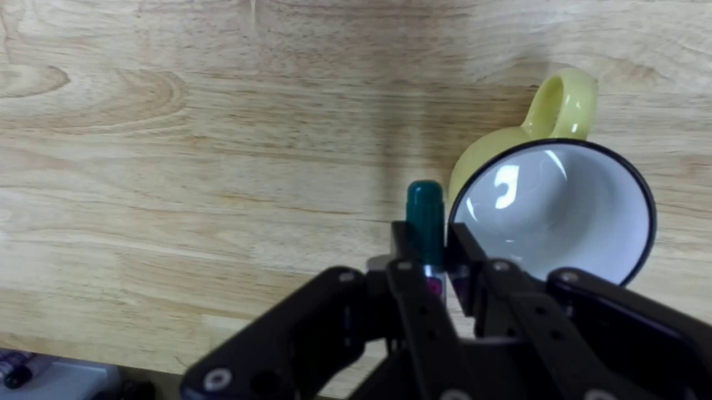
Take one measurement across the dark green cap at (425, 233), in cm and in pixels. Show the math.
Real span: about 3.6 cm
Endpoints: (425, 180), (425, 265)
Span in pixels = 265 - 180 = 85 px
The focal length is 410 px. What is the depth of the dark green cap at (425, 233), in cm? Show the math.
Depth = focal length * real span / span in pixels = 410 * 3.6 / 85 = 17.4 cm
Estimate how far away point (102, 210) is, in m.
0.340
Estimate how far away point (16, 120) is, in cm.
32.7
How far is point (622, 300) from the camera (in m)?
0.109
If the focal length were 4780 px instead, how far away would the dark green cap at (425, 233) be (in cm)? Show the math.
Depth = focal length * real span / span in pixels = 4780 * 3.6 / 85 = 202.4 cm
